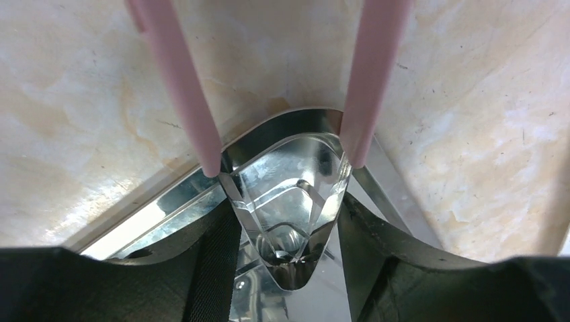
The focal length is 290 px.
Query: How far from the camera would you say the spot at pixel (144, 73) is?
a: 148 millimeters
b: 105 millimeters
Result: b: 105 millimeters
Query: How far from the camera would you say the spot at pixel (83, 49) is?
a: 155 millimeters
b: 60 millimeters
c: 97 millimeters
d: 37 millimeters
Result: c: 97 millimeters
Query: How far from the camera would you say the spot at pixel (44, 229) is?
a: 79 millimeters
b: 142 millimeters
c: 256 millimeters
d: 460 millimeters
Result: b: 142 millimeters
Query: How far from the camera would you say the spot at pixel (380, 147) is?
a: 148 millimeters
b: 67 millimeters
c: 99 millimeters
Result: a: 148 millimeters
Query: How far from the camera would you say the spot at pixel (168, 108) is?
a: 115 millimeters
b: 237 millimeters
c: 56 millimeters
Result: a: 115 millimeters
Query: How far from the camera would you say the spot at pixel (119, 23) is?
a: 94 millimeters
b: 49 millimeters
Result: a: 94 millimeters
